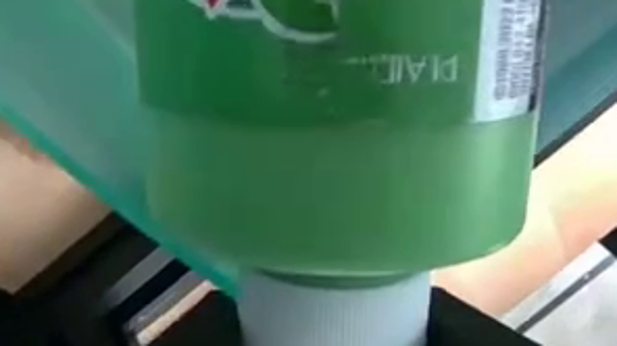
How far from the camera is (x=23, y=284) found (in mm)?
166

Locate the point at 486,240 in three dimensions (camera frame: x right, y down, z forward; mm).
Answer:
(21, 8, 82)

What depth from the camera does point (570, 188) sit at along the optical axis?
0.875 ft

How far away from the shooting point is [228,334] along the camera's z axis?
0.087 meters

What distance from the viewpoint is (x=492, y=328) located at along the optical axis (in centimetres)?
8.9

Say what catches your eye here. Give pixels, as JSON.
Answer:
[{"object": "green paint bottle", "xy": [332, 28]}]

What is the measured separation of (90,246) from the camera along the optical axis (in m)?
0.165

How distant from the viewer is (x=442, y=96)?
0.243ft

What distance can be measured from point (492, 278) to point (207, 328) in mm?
214

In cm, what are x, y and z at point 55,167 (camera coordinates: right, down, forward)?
(-5.7, -0.1, 15.1)

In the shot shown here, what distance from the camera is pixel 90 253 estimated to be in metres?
0.164

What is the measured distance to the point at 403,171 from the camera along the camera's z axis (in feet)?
0.249

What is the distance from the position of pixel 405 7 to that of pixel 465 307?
0.047 meters

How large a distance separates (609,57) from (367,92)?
6.9 cm
